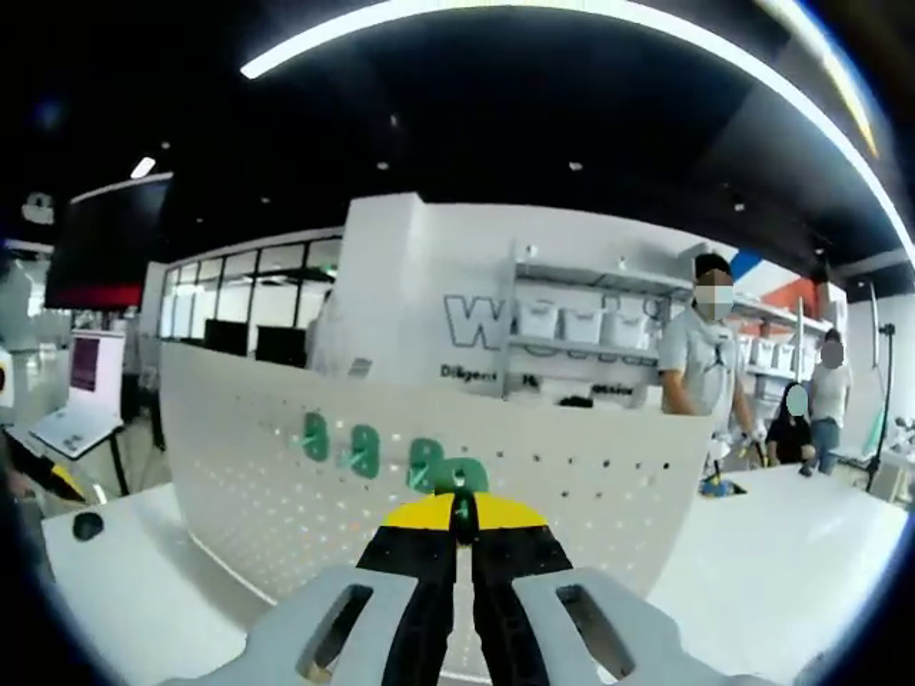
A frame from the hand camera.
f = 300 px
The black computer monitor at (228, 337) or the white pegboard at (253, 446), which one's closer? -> The white pegboard.
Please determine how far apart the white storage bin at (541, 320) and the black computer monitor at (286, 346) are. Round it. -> 295 centimeters.
